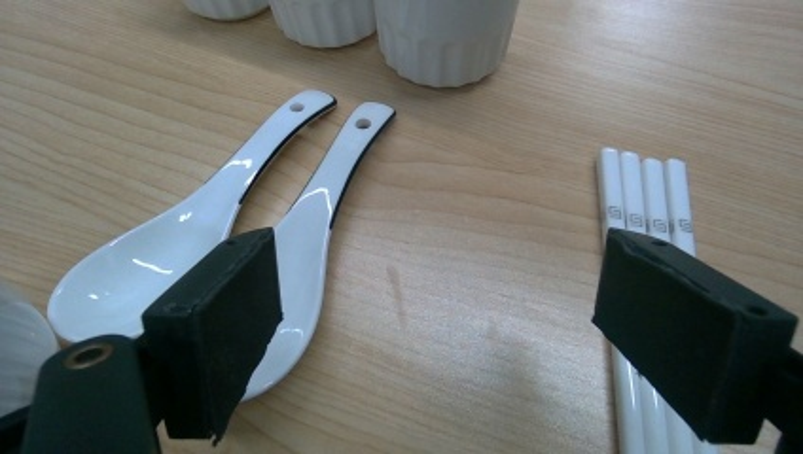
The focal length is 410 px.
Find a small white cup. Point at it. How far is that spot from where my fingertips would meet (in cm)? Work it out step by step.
Where the fingertips would meet: pixel (432, 257), depth ≈ 11.2 cm
Small white cup: pixel (444, 36), depth ≈ 16.3 cm
Ahead = object depth - fingertip depth = 16.3 - 11.2 = 5.1 cm
Right of the fingertips ≈ 0.9 cm
Down from the fingertips ≈ -8.4 cm
Distance = √(ahead² + right² + down²) = √(5.1² + 0.9² + (-8.4)²) = 9.9 cm
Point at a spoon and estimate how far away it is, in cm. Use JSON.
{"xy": [105, 292], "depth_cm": 13.6}
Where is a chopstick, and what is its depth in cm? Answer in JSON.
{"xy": [650, 203], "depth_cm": 15.3}
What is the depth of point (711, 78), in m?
0.189
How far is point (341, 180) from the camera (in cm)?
15.7
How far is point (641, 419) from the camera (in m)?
0.121
